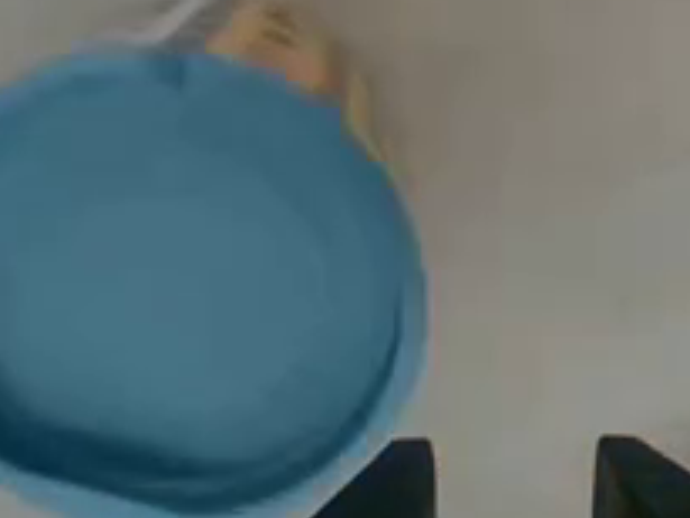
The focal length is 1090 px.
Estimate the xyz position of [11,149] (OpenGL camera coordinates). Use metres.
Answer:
(-0.037, 0.012, -0.125)

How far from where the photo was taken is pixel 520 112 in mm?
181

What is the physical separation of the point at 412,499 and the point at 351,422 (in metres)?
0.046

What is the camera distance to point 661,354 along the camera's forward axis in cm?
19.8

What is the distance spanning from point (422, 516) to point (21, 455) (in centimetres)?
6.8

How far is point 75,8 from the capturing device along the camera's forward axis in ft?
0.568

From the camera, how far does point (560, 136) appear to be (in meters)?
0.182

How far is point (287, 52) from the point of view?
0.141 meters

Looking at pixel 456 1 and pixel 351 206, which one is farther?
pixel 456 1

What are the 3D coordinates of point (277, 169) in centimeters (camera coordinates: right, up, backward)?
(-0.7, 1.0, -12.6)

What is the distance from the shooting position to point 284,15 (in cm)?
17.2

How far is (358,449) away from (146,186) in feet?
0.132

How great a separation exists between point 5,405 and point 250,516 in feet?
0.110

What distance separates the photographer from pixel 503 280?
192 millimetres

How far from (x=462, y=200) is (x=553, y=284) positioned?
0.023 m

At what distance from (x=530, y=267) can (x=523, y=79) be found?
0.034m

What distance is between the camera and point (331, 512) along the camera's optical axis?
8.5 centimetres

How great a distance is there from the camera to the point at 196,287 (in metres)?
0.133

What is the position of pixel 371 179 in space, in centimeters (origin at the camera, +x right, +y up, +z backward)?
(0.3, 0.9, -12.4)
